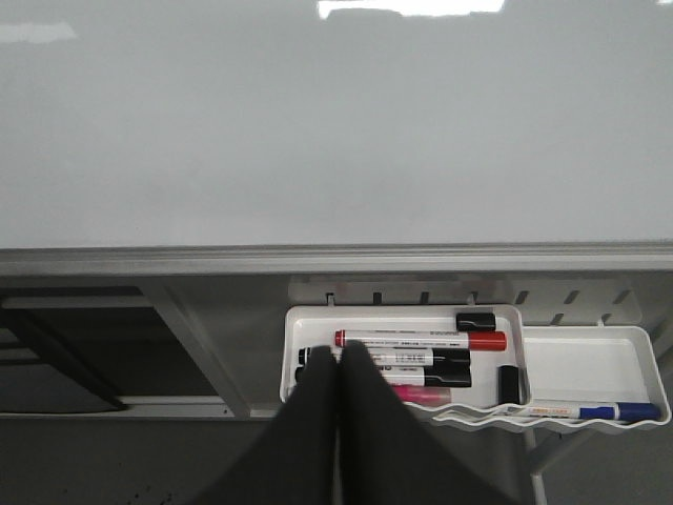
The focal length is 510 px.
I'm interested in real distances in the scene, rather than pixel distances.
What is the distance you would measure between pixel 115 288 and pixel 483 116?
31.6 cm

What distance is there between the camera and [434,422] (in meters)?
0.42

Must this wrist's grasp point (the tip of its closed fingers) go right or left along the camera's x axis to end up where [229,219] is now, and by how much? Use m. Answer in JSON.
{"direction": "left", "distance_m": 0.068}

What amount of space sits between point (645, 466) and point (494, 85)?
1.01m

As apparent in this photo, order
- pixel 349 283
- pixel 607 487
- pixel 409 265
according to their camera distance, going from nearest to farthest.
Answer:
1. pixel 409 265
2. pixel 349 283
3. pixel 607 487

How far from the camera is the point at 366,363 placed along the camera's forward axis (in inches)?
3.94

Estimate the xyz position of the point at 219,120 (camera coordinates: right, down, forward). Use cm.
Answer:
(-6.7, -6.7, 28.6)

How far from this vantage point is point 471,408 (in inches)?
15.73

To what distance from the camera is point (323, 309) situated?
17.42 inches

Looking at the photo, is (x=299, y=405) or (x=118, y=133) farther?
(x=118, y=133)

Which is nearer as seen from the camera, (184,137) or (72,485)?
(184,137)

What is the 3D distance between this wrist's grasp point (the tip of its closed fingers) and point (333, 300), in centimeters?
32.1

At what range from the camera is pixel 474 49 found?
0.867 feet

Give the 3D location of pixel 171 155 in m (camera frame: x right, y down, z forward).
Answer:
(-0.097, -0.049, 0.296)

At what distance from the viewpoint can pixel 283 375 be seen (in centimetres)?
41.7

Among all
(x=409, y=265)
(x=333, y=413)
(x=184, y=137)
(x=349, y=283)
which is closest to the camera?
(x=333, y=413)

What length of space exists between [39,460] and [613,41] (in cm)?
122.3

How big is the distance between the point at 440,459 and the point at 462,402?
1.205 ft

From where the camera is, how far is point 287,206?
0.31m

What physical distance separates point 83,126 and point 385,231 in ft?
0.60

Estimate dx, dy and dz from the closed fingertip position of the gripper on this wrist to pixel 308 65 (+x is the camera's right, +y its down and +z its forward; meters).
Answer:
(-0.018, -0.124, 0.155)

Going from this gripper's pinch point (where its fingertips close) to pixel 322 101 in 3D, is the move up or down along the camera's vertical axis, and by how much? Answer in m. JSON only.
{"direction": "up", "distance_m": 0.108}

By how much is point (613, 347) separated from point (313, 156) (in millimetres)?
346

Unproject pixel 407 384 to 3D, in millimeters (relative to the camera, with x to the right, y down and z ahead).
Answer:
(54, 115, 416)

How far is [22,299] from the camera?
0.44 metres

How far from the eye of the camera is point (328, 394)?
0.294ft
